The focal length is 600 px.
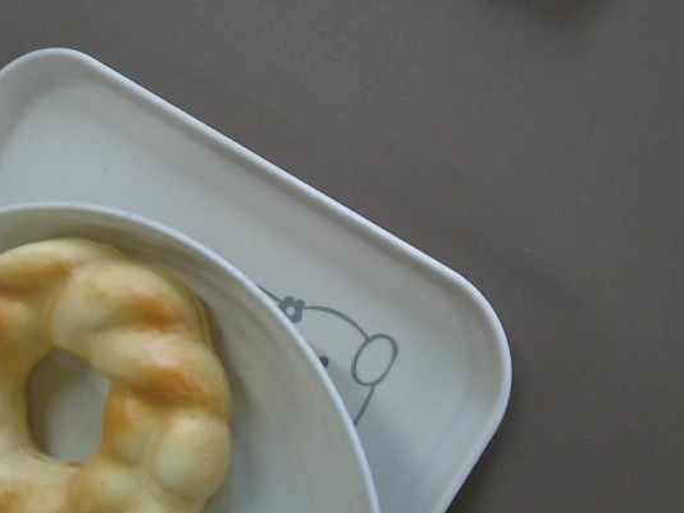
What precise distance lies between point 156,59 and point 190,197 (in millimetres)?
57

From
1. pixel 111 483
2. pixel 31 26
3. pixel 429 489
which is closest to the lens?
pixel 111 483

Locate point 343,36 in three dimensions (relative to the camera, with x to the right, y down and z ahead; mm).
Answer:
(1, -79, 213)

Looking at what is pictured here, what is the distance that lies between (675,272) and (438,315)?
7.3cm

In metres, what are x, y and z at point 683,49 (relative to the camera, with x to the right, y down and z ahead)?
(0.108, -0.066, 0.190)

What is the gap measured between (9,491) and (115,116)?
136 mm

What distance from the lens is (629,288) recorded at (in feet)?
0.62

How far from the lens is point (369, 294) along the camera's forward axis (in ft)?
0.67

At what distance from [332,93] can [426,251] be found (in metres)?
0.07

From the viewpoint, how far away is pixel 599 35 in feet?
0.64

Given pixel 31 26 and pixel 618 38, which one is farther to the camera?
pixel 31 26

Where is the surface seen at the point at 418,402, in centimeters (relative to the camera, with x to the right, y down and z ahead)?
(2.5, 4.8, 19.7)

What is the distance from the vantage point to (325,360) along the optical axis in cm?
20.4

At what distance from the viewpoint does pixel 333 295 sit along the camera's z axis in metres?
0.21

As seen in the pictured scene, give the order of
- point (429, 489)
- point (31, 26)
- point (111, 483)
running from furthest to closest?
point (31, 26) → point (429, 489) → point (111, 483)

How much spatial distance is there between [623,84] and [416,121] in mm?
67

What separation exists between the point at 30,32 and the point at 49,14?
11mm

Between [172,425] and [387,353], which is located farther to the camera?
[387,353]

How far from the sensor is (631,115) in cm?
19.1

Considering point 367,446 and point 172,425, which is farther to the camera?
point 367,446

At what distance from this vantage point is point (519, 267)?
0.20 meters

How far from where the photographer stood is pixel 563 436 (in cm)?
18.9

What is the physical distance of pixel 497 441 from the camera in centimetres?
19.3
